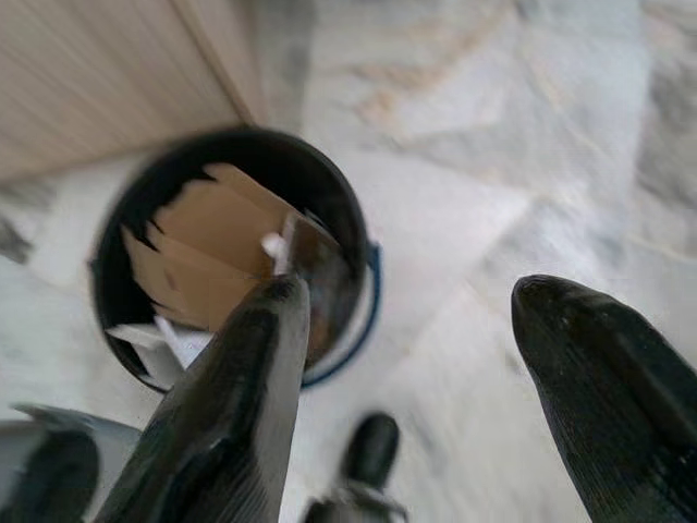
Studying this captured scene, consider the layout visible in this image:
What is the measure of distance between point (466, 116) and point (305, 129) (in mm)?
283

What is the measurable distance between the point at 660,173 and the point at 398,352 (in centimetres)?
49.6

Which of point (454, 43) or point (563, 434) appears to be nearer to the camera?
point (563, 434)

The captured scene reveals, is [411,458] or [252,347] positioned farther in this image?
[411,458]

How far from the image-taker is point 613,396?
6.5 centimetres

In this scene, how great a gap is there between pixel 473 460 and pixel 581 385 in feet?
2.084

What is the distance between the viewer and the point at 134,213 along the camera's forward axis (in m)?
0.497

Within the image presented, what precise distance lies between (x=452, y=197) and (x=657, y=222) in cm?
31.0

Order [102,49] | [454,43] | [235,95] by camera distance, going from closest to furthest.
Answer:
[102,49]
[235,95]
[454,43]

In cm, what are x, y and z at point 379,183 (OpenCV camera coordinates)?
(5.6, -12.2, 75.6)

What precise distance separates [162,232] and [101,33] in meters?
0.244

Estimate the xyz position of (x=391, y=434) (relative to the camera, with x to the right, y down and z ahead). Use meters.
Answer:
(0.066, 0.262, 0.653)

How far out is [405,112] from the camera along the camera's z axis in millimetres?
771

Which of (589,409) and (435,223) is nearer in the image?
(589,409)

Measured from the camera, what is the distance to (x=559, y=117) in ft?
2.396

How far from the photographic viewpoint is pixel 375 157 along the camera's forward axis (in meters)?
0.768

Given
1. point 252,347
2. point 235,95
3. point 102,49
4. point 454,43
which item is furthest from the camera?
point 454,43

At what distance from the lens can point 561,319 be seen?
0.077m

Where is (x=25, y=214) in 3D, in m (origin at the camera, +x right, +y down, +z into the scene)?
(-0.619, -0.080, 0.858)

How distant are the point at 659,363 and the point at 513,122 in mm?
754

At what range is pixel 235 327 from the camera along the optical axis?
0.072 metres

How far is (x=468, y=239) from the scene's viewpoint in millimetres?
703

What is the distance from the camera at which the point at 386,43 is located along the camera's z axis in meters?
0.818
